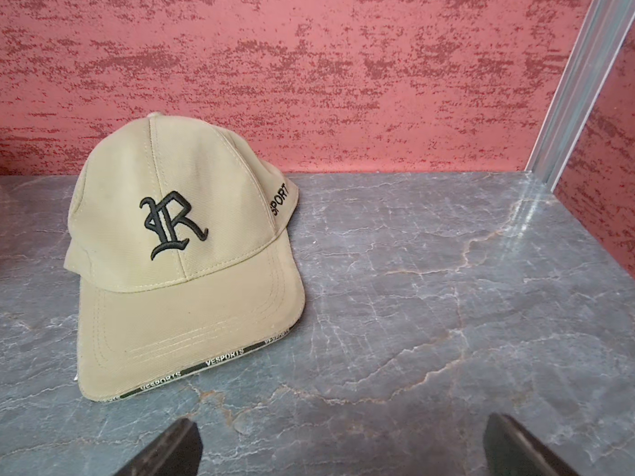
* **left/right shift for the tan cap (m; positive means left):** 0.120
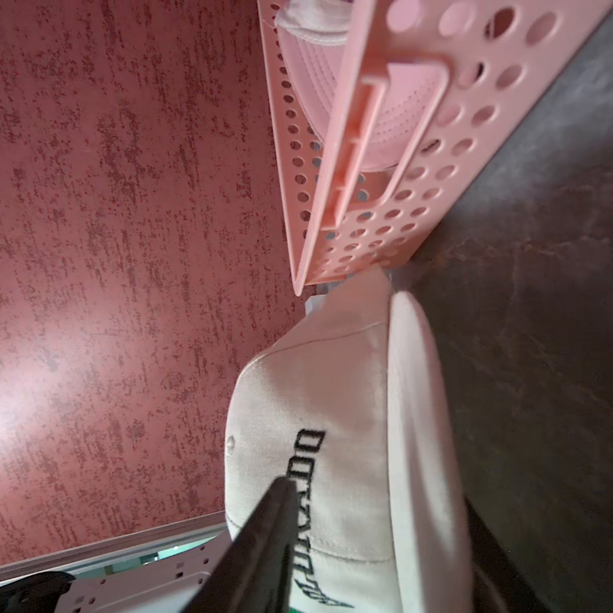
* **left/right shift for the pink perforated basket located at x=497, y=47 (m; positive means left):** -0.040
